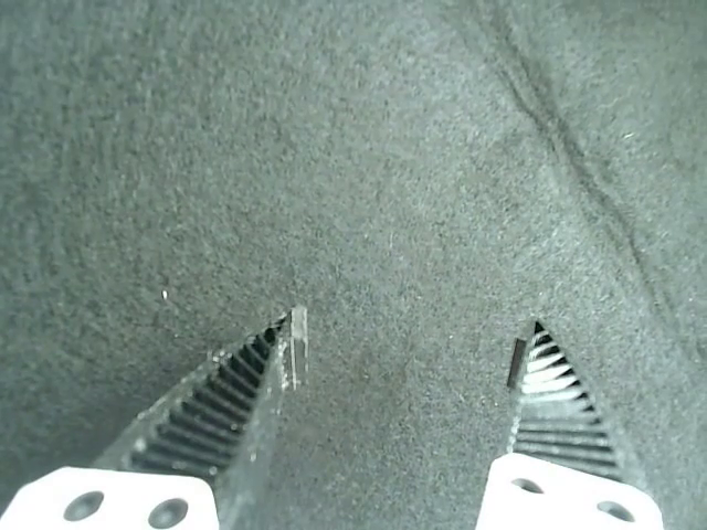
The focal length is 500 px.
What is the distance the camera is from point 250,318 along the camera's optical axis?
6.10 inches

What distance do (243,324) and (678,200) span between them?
7.10 inches

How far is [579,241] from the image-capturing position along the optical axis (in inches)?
7.57

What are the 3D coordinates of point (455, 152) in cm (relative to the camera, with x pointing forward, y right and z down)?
(17.8, 4.0, -3.6)

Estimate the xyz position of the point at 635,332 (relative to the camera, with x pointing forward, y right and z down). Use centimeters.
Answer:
(19.6, 11.4, 3.1)

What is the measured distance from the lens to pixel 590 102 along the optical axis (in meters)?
0.20

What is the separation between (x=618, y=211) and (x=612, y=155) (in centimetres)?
2.3

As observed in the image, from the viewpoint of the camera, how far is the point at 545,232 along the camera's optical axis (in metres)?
0.19

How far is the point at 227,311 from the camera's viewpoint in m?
0.15

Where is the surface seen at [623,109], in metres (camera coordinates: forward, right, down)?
(0.202, 0.112, -0.058)

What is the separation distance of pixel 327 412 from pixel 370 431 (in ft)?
0.05

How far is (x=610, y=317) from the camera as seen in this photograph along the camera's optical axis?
193mm

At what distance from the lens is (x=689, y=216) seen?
206 millimetres

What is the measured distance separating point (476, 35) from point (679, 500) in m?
0.19

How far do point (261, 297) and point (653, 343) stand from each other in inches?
6.09

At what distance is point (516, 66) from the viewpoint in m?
0.19

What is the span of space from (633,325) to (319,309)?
12.6 cm

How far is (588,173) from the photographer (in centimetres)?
19.7
